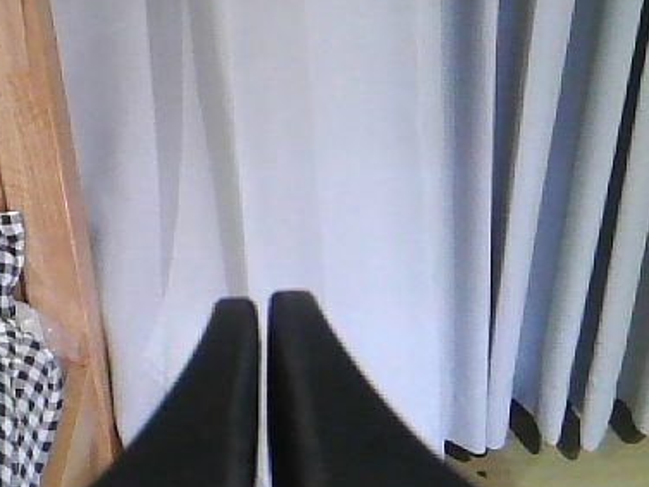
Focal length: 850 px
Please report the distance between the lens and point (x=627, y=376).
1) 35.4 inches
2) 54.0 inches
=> 2
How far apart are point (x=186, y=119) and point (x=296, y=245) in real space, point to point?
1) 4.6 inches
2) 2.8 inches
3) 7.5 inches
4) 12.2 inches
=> 3
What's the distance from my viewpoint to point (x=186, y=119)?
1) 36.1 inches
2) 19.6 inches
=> 1
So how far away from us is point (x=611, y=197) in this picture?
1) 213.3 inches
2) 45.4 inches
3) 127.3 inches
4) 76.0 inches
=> 2
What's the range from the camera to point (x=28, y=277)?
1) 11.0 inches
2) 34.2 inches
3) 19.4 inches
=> 2
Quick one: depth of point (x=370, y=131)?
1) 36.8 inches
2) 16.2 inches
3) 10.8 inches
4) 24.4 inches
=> 1
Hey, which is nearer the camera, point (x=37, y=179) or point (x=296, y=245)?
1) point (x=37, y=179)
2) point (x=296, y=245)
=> 1
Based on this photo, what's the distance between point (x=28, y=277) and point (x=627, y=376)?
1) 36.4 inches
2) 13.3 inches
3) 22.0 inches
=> 1
